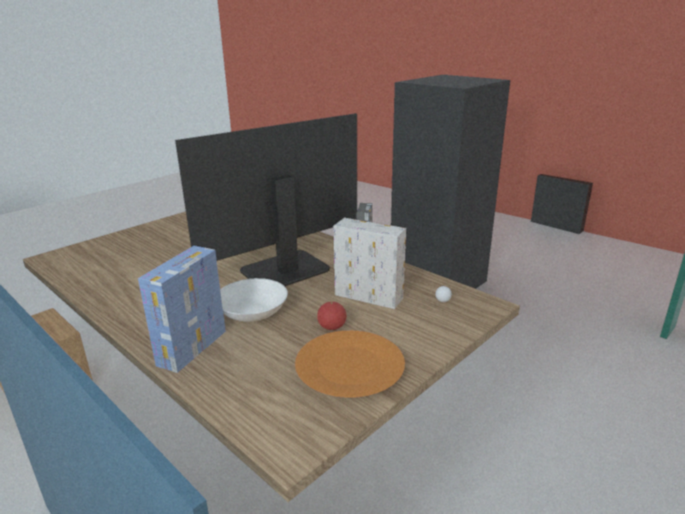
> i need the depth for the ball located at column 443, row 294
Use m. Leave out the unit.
1.30
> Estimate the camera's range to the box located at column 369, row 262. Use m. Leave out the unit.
1.28
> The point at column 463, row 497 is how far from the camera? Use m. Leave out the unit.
1.92
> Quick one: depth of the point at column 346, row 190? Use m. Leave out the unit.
1.53
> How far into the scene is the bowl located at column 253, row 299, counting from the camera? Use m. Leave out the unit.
1.34
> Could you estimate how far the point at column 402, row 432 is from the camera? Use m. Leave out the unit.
2.22
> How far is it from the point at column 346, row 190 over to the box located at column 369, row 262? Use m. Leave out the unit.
0.33
